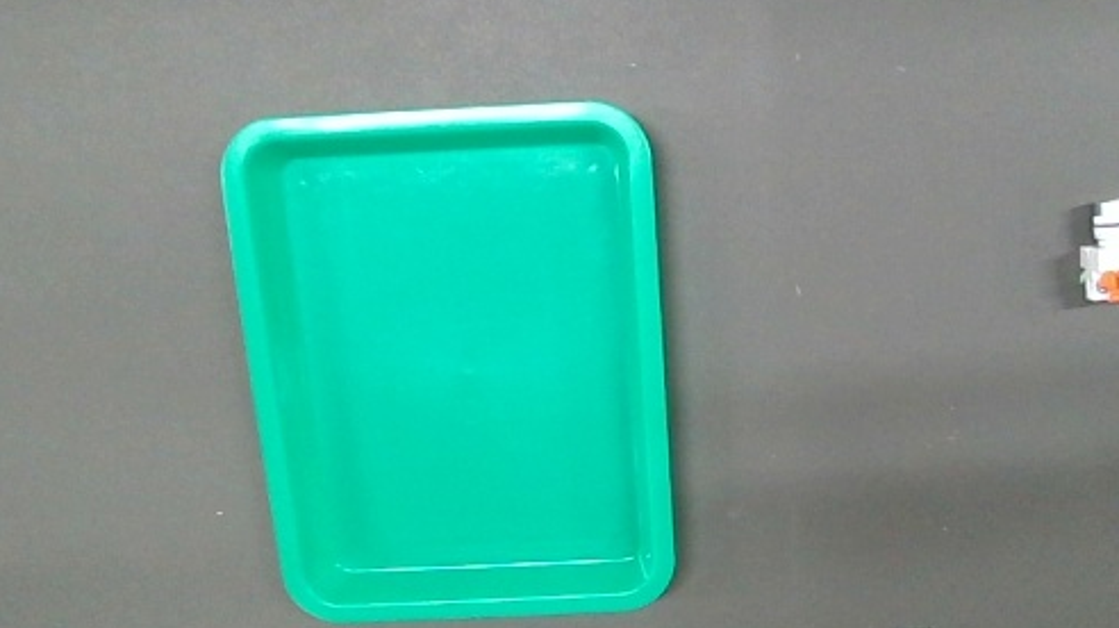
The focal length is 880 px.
Input: How wide must the gripper open to fit around the green tray? [millimeters] Digits only.
Output: 263
Input: How far does the green tray lie from the point of view of this shot? [millimeters] Digits only.
Output: 572
